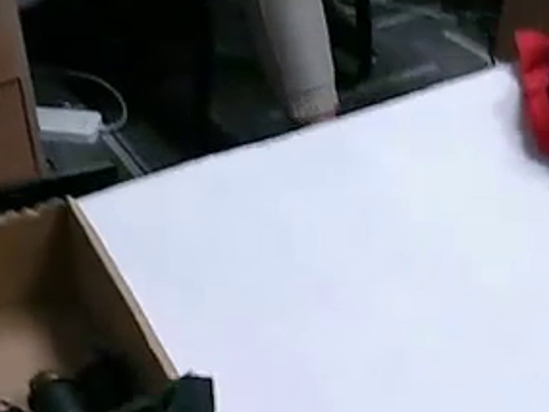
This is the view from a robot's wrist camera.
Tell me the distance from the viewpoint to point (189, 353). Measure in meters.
0.401 m
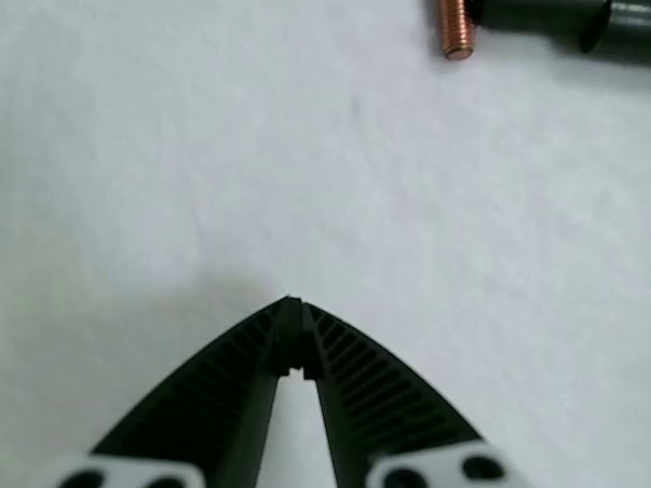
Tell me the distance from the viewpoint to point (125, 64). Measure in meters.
0.169 m
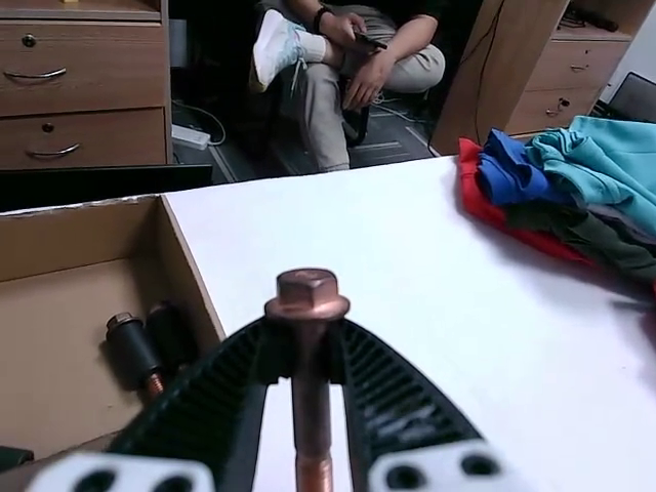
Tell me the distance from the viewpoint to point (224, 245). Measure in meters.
0.374 m
